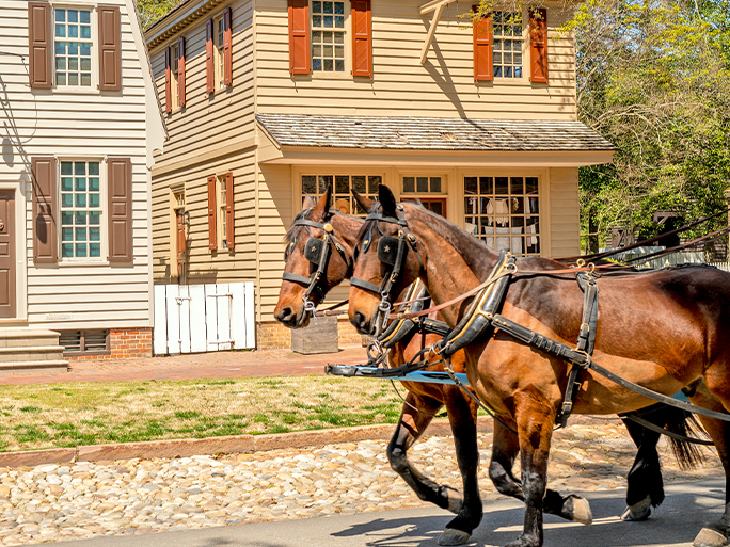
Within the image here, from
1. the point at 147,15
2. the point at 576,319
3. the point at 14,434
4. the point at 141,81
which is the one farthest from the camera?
the point at 147,15

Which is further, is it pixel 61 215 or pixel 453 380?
pixel 61 215

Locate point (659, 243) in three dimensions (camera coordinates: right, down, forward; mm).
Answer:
(1815, -185, 7643)

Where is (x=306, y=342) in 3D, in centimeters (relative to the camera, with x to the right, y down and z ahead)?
(-91, 108, 1895)

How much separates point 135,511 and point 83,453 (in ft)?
5.39

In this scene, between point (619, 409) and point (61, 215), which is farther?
point (61, 215)

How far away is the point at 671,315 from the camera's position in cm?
632

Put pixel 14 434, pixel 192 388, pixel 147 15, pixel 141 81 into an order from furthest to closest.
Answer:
pixel 147 15, pixel 141 81, pixel 192 388, pixel 14 434

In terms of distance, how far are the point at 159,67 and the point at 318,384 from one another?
15242 mm

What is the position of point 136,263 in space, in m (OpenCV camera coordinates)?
(-3.60, -0.15, 19.13)

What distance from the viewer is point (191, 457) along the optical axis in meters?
9.60

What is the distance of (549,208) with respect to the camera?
72.5ft

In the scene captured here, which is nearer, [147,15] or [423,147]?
[423,147]

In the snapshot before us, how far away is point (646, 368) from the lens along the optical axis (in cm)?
621

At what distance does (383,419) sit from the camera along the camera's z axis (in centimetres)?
1079

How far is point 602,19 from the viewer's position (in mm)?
26002

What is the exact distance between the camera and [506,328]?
5924 millimetres

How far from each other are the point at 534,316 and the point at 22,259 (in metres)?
13.8

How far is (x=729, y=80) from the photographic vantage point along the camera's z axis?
34.6 m

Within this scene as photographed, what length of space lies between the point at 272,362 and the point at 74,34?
609 cm

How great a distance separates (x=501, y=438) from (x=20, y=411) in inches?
248

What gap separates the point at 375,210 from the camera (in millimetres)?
6327

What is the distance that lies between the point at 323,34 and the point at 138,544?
1551cm
